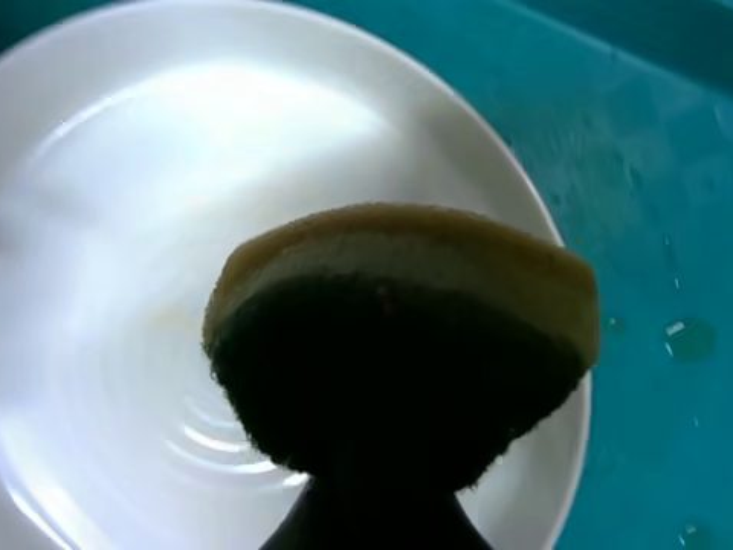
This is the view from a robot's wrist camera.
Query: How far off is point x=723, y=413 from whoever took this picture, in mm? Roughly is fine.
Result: 132
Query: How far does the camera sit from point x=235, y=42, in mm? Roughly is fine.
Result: 131
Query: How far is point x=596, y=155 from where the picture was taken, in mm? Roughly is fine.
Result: 128
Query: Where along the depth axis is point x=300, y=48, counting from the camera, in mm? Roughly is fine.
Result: 130
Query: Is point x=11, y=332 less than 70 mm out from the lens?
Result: Nope.
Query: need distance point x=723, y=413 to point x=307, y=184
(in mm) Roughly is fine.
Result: 129
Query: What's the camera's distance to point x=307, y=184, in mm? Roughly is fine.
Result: 135
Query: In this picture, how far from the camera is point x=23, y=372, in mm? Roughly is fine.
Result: 150
